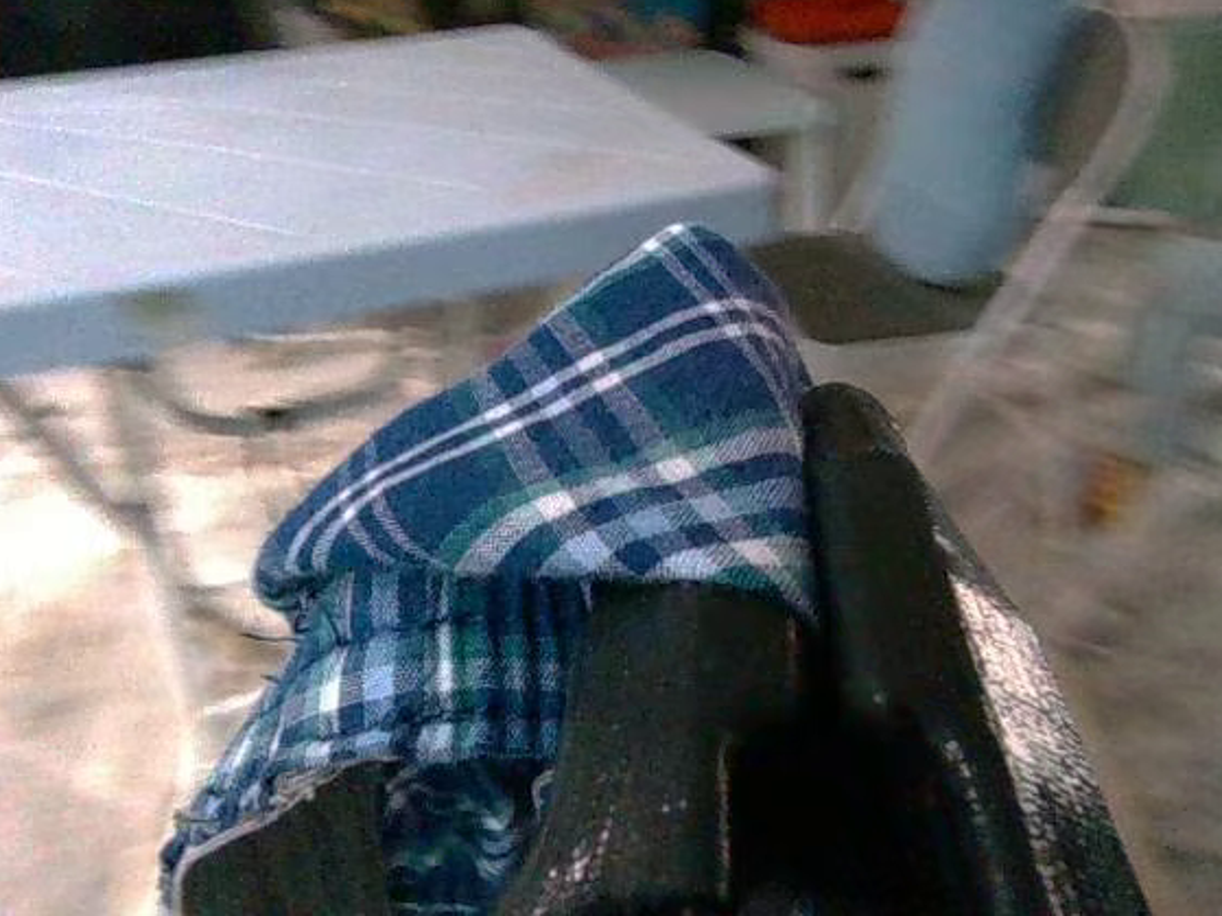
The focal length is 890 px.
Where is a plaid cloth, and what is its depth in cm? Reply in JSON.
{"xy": [626, 447], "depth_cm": 7.3}
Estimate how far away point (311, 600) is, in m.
0.087
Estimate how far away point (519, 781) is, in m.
0.082
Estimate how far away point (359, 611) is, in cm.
8.2
